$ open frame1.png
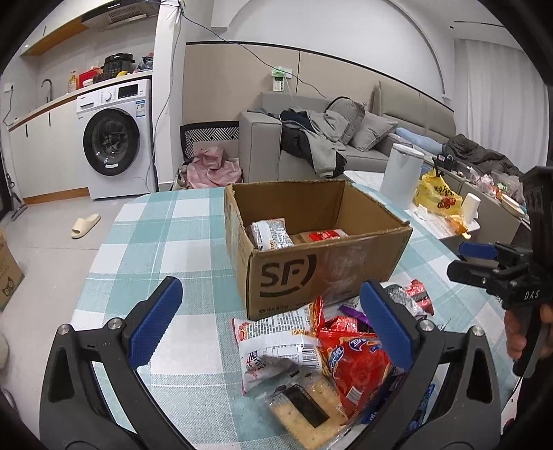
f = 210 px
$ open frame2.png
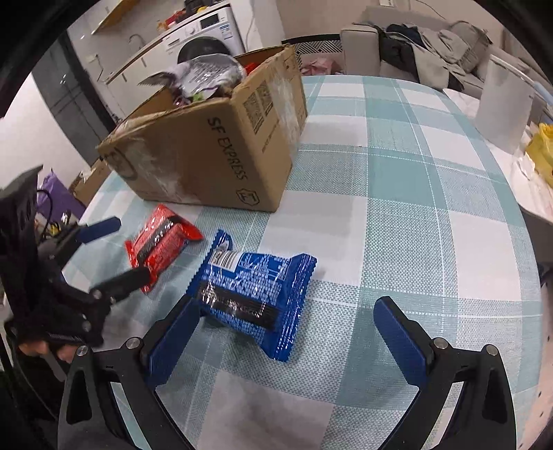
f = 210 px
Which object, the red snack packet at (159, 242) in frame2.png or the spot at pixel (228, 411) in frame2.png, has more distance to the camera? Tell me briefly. It would be the red snack packet at (159, 242) in frame2.png.
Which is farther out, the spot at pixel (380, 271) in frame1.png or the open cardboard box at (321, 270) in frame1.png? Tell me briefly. That would be the spot at pixel (380, 271) in frame1.png.
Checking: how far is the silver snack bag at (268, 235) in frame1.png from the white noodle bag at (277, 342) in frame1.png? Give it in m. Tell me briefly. Estimated: 0.137 metres.
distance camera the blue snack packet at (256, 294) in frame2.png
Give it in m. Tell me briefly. Somewhere near 0.110 metres.
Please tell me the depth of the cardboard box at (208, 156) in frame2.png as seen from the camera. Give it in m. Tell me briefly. About 0.120 metres from the camera.
